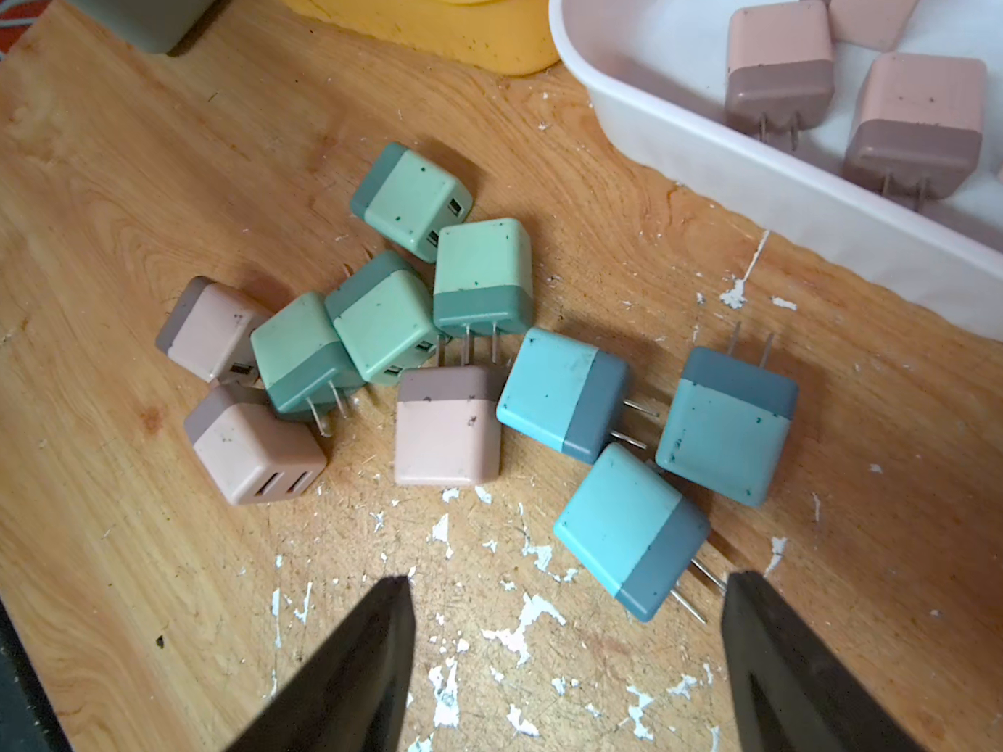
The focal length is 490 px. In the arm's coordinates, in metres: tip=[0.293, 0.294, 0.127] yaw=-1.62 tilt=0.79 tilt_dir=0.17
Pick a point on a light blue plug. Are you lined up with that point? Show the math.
Light blue plug: pixel (627, 527)
Going straight down, the gripper lands at: (621, 549)
Gap right in the image ≈ 0.003 m
Gap up in the image ≈ 0.007 m
Image right, in the arm's axes = (cos(yaw), sin(yaw)) = (cos(-1.62), sin(-1.62)) = (-0.049, -0.999)
Image up, in the arm's axes = (-sin(yaw), cos(yaw)) = (0.999, -0.049)
Move = gap right * image right + gap up * image up = 0.003 * (-0.049, -0.999) + 0.007 * (0.999, -0.049) = (0.007, -0.003) m
Goal = tip + move = (0.293, 0.294) + (0.007, -0.003) = (0.300, 0.291) m
Distance to move = sqrt(0.007^2 + (-0.003)^2) = 0.008 m
Lined up (within 0.02 m)? 0.008 < 0.02, so yes
